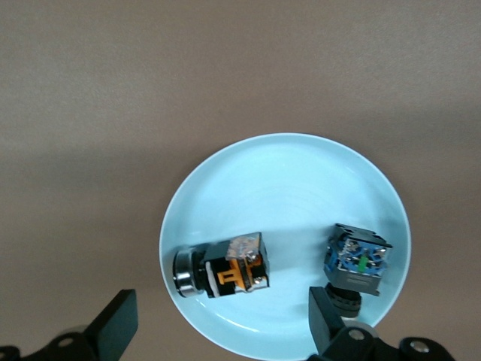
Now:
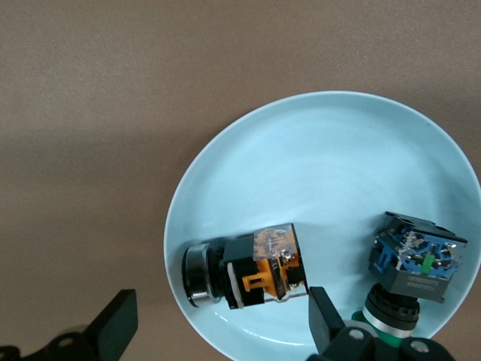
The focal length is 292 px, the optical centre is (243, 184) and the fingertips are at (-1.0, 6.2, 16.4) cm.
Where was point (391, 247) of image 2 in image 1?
[336, 251]
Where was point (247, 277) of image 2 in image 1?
[221, 273]
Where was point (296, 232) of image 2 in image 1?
[263, 239]
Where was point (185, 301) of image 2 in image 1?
[175, 293]
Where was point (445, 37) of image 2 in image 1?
[373, 90]
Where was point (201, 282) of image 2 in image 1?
[187, 277]
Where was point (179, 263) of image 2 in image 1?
[171, 263]
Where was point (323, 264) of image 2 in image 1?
[287, 265]
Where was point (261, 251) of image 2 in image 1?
[233, 253]
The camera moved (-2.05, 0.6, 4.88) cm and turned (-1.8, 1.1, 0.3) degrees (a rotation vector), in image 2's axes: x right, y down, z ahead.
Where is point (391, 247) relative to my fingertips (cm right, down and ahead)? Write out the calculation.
In image 1: (336, 251)
Lens distortion: small
With the camera's turn undone = (336, 251) rotated by (1.8, -1.1, -0.3) degrees = (330, 241)
Parallax in x = 330 - 391 = -61 px
Pixels from centre = 330 - 243 = 87 px
Depth = (focal length × move right - pixels from centre × move ahead) / parallax = (292 × (-2.05) - 87 × 4.88) / (-61) = (-598.6 - 424.56) / (-61) = -1023.16 / (-61) = 16.8 cm
Right of the camera ≈ 8.7 cm
Down from the camera ≈ 3.7 cm
From the fingertips = (right, down, depth) - fingertips = (8.7, 3.7, 16.8) - (-1.0, 6.2, 16.4) = (9.7, -2.5, 0.4) cm
If I closed now, would that point be between the fingertips? no
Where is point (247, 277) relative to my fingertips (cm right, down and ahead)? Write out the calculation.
In image 1: (221, 273)
Lens distortion: small
With the camera's turn undone = (221, 273) rotated by (1.8, -1.1, -0.3) degrees = (216, 263)
Parallax in x = 216 - 247 = -31 px
Pixels from centre = 216 - 243 = -27 px
Depth = (focal length × move right - pixels from centre × move ahead) / parallax = (292 × (-2.05) - (-27) × 4.88) / (-31) = (-598.6 - (-131.76)) / (-31) = -466.84 / (-31) = 15.1 cm
Right of the camera = (x - centre x) × depth / focal length = (247 - 243) × 15.1 / 292 = 0.2 cm
Down from the camera = (y - centre y) × depth / focal length = (277 - 184) × 15.1 / 292 = 4.8 cm
From the fingertips = (right, down, depth) - fingertips = (0.2, 4.8, 15.1) - (-1.0, 6.2, 16.4) = (1.2, -1.4, -1.3) cm
If I closed now, would that point be between the fingertips? maybe
